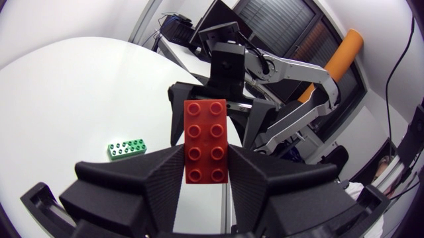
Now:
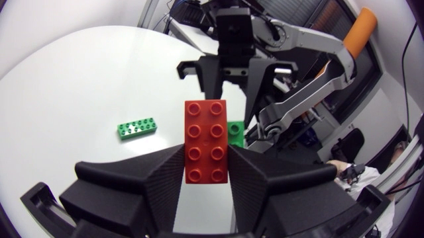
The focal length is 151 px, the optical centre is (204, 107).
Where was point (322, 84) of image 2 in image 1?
[306, 111]
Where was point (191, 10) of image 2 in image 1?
[181, 28]
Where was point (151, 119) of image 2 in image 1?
[141, 140]
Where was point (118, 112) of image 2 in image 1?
[107, 131]
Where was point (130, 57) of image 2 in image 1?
[121, 73]
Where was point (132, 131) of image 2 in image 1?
[123, 152]
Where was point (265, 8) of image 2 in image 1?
[254, 30]
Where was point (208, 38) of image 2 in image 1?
[195, 58]
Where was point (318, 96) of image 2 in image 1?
[303, 122]
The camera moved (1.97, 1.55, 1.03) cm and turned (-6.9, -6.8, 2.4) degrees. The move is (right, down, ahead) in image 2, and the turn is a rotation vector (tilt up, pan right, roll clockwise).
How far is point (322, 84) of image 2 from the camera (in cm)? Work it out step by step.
Match in image 1: (306, 111)
Lens distortion: too large to triangulate
Depth by eye ≈ 33.1 cm
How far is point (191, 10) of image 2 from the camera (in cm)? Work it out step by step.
Match in image 1: (181, 28)
Lens distortion: too large to triangulate
Depth by eye ≈ 107.0 cm
